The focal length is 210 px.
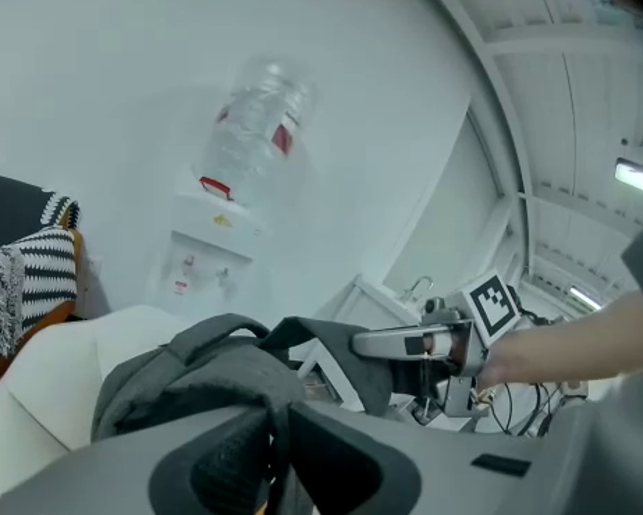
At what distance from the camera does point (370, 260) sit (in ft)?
4.274

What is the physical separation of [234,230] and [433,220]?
1.654 metres

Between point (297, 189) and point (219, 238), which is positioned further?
point (297, 189)

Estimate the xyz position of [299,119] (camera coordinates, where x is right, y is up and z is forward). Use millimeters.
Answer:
(-49, 423, 598)

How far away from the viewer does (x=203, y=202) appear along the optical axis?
48.0 centimetres

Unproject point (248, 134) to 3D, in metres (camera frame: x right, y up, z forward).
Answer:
(-0.182, 0.343, 0.521)

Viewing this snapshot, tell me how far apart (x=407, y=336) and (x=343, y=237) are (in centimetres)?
94.8

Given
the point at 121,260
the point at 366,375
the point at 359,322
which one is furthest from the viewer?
the point at 359,322

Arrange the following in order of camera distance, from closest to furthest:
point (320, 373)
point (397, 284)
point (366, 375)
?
point (366, 375)
point (320, 373)
point (397, 284)

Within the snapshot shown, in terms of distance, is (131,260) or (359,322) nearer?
(131,260)

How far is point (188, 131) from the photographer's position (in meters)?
0.637

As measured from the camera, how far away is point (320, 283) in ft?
3.821

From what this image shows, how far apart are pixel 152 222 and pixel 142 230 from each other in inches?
2.13

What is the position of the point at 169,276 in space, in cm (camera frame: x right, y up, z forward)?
(-43.4, -4.2, 50.1)

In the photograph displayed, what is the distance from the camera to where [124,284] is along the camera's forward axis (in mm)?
649

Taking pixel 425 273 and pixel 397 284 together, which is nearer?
pixel 397 284

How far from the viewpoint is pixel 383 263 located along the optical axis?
4.489ft

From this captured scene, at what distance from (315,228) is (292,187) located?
0.228 metres

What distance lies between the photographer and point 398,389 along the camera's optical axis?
23.6 centimetres

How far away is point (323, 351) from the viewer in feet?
4.211

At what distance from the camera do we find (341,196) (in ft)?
3.452

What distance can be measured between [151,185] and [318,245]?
789 millimetres

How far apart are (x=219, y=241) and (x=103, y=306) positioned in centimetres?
73.7
